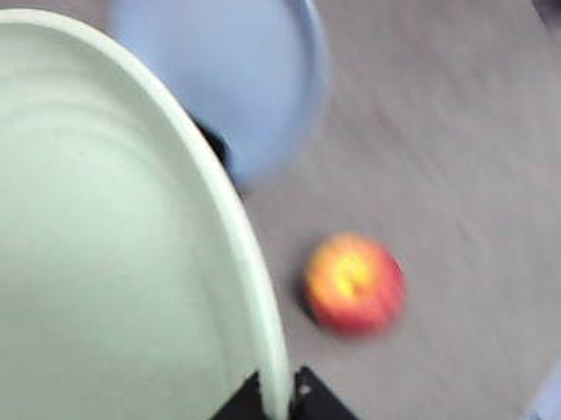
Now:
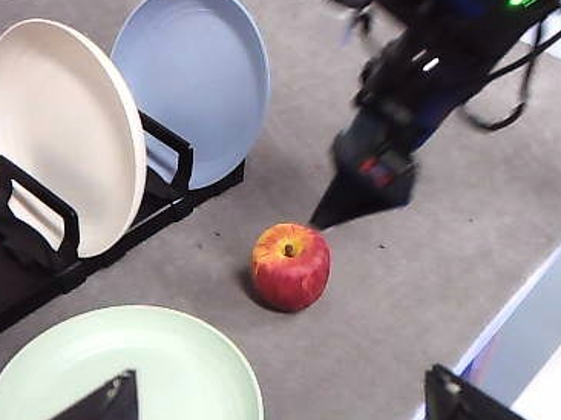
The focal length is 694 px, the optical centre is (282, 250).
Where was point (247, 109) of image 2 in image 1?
[299, 95]
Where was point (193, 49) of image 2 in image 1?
[225, 9]
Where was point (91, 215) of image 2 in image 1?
hidden
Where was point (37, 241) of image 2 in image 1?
hidden
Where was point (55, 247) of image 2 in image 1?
hidden
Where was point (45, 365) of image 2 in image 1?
out of view
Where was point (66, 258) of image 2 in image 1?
hidden
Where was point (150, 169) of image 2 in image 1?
hidden
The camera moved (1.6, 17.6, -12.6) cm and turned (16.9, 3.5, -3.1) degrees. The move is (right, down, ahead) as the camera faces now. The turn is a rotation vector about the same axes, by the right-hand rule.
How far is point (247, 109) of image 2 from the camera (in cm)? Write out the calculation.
In image 1: (299, 95)
Lens distortion: small
With the camera's turn undone = (299, 95) rotated by (-16.9, -3.5, 3.1) degrees = (259, 302)
Shift in y = 302 - 109 = 193 px
Pixels from centre = 302 - 250 = 52 px
Depth = (focal length * move down - pixels from centre * move ahead) / shift = (694 * 17.6 - 52 * (-12.6)) / 193 = (12214.4 - (-655.2)) / 193 = 12869.6 / 193 = 66.7 cm
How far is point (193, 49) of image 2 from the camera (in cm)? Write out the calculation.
In image 1: (225, 9)
Lens distortion: small
With the camera's turn undone = (225, 9) rotated by (-16.9, -3.5, 3.1) degrees = (193, 218)
Shift in y = 218 - 49 = 169 px
Pixels from centre = 218 - 250 = -32 px
Depth = (focal length * move down - pixels from centre * move ahead) / shift = (694 * 17.6 - (-32) * (-12.6)) / 169 = (12214.4 - 403.2) / 169 = 11811.2 / 169 = 69.9 cm
